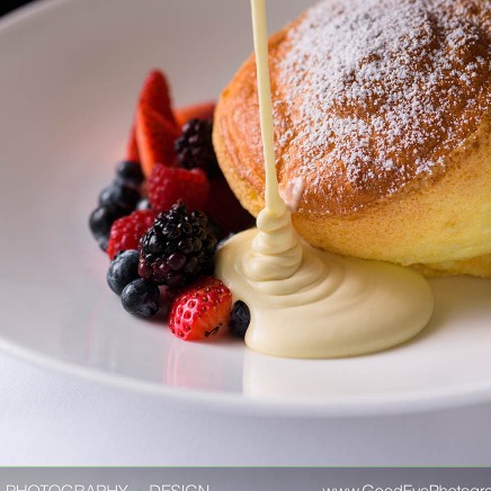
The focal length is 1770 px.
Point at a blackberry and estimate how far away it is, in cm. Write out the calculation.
Location: (177, 247)
Edges: (152, 279), (204, 213)
Apparent span = sqrt((204 - 152)^2 + (279 - 213)^2) = 84 px
Real span ≈ 2.5 cm
Depth = focal length * real span / apparent span = 1770 * 2.5 / 84 = 52.7 cm
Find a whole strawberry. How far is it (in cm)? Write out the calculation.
Location: (202, 311)
Edges: (175, 335), (226, 286)
Apparent span = sqrt((226 - 175)^2 + (335 - 286)^2) = 71 px
Real span ≈ 2.0 cm
Depth = focal length * real span / apparent span = 1770 * 2.0 / 71 = 49.9 cm
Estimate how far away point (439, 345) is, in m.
0.490
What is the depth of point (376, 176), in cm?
51.4
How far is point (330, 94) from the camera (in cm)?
53.5
